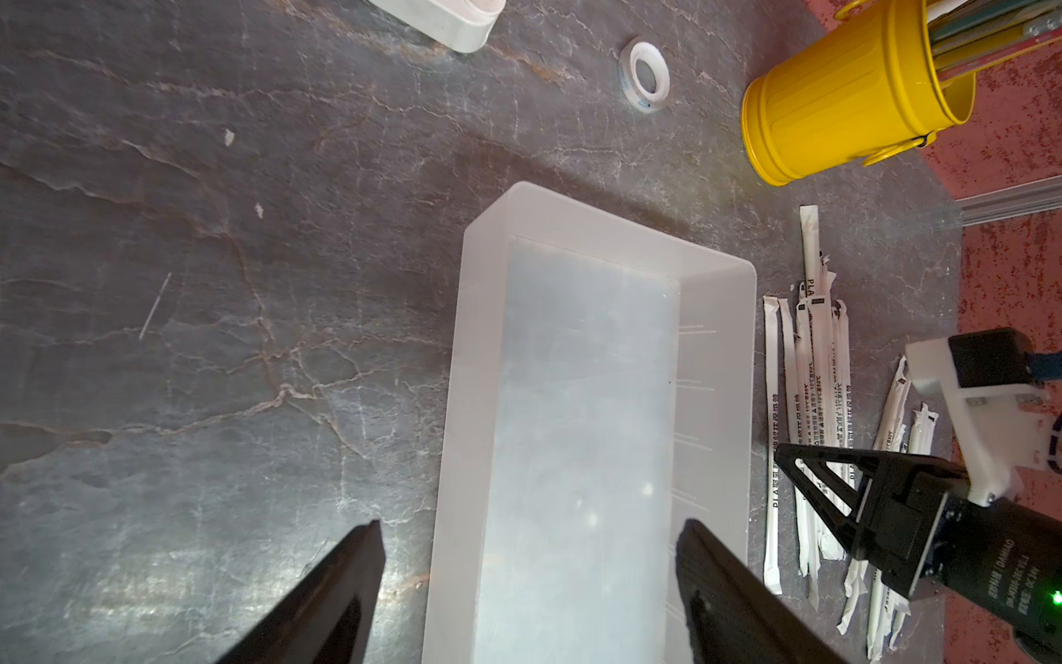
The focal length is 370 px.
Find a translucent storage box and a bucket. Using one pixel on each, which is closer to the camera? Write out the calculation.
Translucent storage box: pixel (599, 409), depth ≈ 23.6 cm
Bucket: pixel (853, 100), depth ≈ 26.3 cm
Compare the depths: 23.6 < 26.3
Answer: translucent storage box
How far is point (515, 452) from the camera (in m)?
0.208
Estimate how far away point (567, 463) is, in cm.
22.3
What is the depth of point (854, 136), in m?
0.278
